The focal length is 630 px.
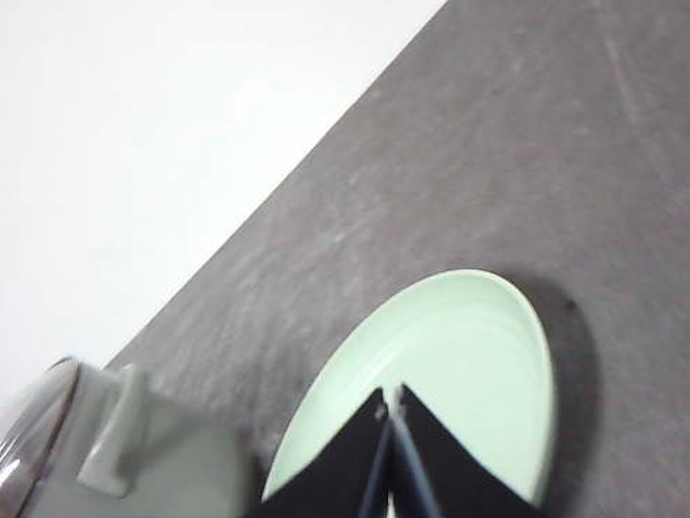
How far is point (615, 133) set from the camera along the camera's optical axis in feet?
1.10

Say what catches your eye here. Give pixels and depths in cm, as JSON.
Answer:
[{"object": "plate", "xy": [466, 354], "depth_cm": 32.4}]

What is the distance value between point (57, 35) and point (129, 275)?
13.62 inches

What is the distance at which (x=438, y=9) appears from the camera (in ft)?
2.39

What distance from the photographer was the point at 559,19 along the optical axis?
0.47m

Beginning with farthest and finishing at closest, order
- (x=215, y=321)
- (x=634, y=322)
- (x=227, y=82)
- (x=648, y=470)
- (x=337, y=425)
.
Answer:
1. (x=227, y=82)
2. (x=215, y=321)
3. (x=337, y=425)
4. (x=634, y=322)
5. (x=648, y=470)

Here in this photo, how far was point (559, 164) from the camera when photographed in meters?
0.36

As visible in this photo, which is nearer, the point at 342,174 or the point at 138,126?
the point at 342,174

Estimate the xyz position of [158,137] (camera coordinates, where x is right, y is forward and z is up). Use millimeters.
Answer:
(-236, 840, 154)

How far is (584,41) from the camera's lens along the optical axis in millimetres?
418

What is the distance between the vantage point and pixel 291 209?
2.475ft

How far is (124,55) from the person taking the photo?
0.78 m

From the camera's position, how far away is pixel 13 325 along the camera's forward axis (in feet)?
3.41

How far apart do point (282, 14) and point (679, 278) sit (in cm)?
60.5

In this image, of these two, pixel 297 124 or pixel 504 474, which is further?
pixel 297 124

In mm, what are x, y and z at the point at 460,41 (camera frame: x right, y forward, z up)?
(111, 610, 208)

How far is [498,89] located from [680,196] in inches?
9.28

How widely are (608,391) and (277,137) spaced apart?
0.65 meters
